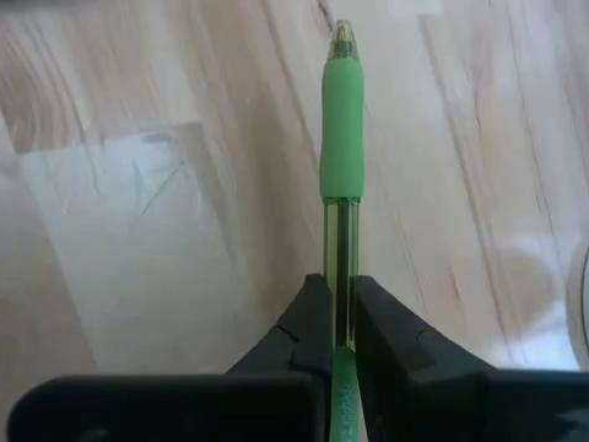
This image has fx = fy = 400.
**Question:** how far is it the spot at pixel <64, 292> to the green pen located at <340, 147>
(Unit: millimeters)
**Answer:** About 70 millimeters

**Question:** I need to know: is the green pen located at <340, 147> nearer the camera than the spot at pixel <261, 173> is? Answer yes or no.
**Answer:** Yes

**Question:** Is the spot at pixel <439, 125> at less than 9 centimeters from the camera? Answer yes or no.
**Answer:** No

